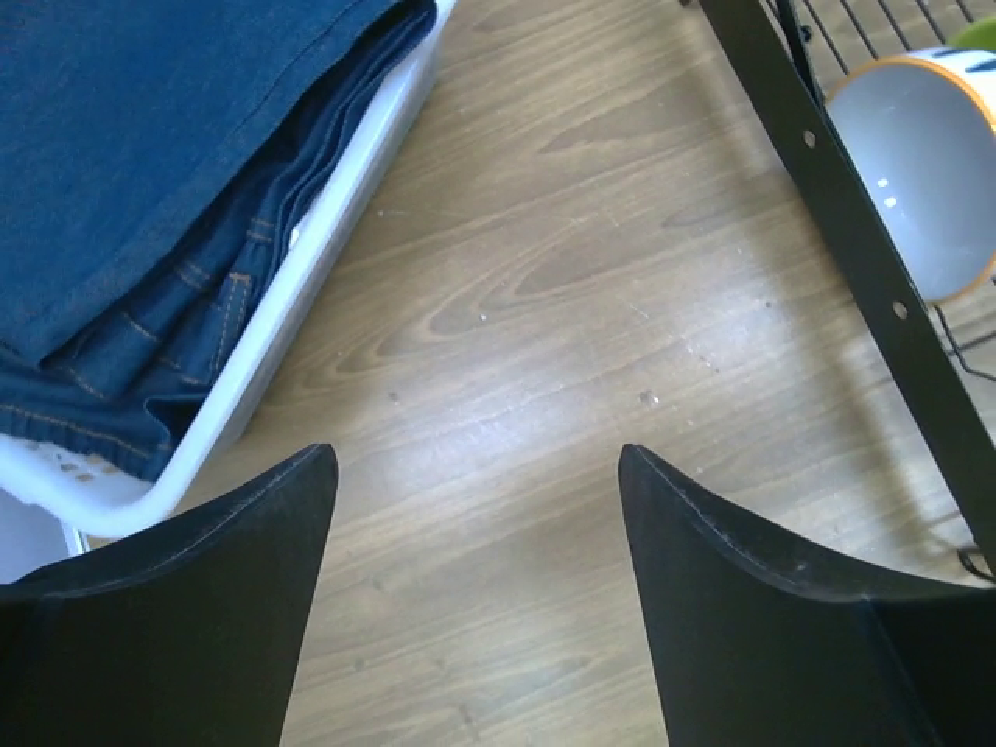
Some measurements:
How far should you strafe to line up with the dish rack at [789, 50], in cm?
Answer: Right: 14.7 centimeters
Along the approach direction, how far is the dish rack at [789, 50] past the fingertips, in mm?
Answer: 231 millimeters
